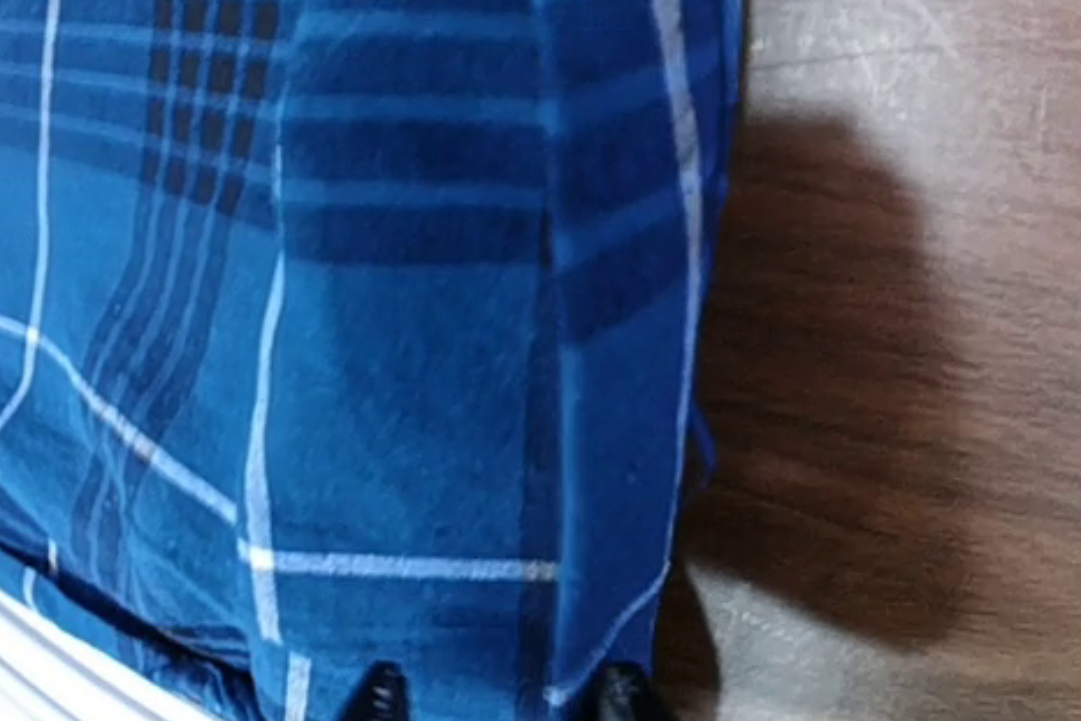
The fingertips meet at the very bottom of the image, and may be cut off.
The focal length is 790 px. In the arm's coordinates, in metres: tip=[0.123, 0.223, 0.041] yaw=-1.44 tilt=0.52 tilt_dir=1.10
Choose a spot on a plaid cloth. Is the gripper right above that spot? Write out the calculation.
Plaid cloth: at (254, 126)
Going straight down, the gripper lands at: (520, 680)
Offset right in the image ≈ -0.053 m
Offset up in the image ≈ 0.077 m
Image right, in the arm's axes = (cos(yaw), sin(yaw)) = (cos(-1.44), sin(-1.44)) = (0.130, -0.991)
Image up, in the arm's axes = (-sin(yaw), cos(yaw)) = (0.991, 0.130)
Move = offset right · image right + offset up · image up = -0.053 · (0.130, -0.991) + 0.077 · (0.991, 0.130) = (0.069, 0.063) m
Goal = tip + move = (0.123, 0.223) + (0.069, 0.063) = (0.192, 0.286) m
Distance to move = √(0.069² + 0.063²) = 0.093 m
Lined up (within 0.02 m)? 0.093 ≥ 0.02, so no
